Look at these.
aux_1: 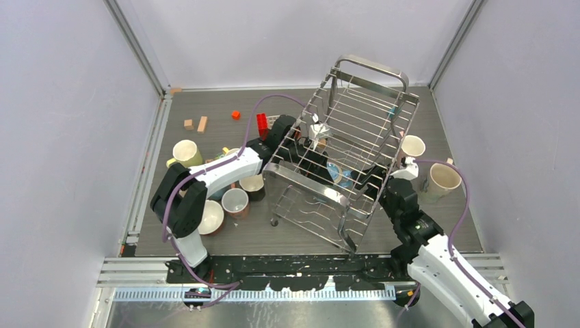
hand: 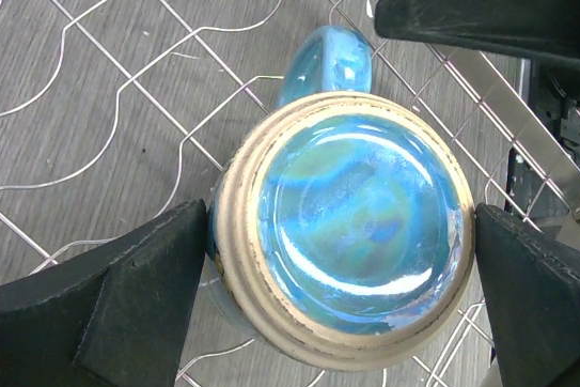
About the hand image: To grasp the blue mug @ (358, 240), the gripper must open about 7.7 cm.
